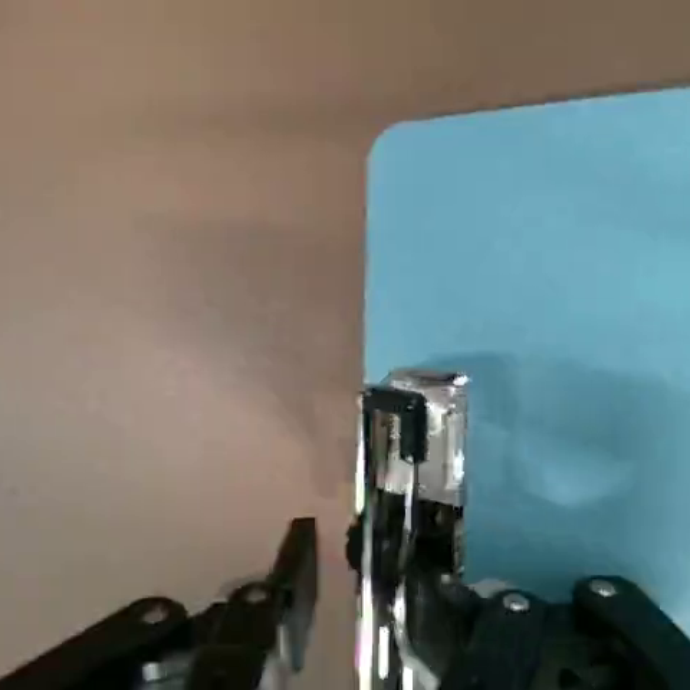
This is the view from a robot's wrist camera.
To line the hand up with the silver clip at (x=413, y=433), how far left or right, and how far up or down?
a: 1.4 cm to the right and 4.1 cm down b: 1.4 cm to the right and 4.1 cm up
b
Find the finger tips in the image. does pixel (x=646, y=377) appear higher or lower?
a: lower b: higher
b
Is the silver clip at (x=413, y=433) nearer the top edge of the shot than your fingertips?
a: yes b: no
a
